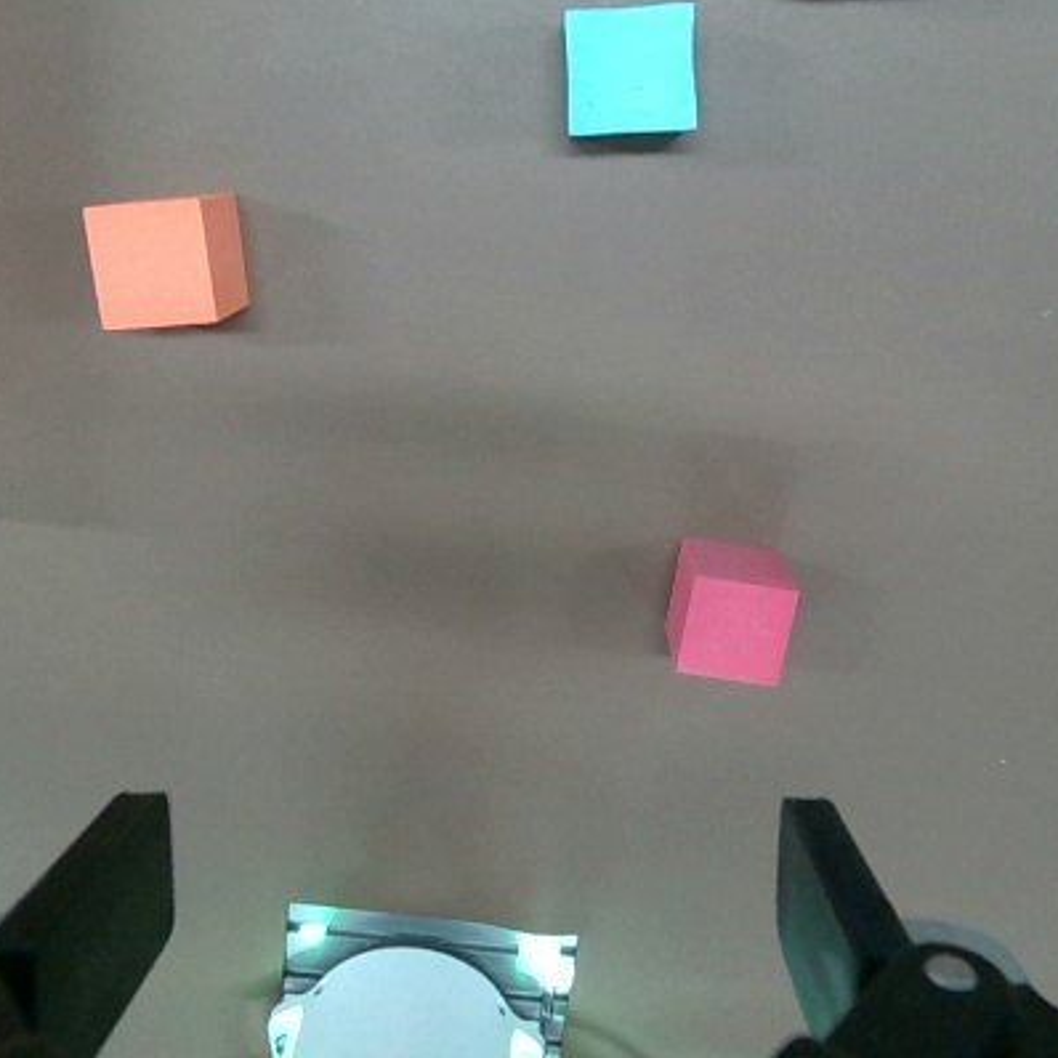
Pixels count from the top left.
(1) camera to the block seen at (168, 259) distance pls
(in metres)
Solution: about 0.512 metres
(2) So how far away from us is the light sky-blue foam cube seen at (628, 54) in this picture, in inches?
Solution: about 19.2 inches
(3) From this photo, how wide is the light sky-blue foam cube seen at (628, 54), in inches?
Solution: about 2.3 inches
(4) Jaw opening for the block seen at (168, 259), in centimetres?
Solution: about 7.7 centimetres
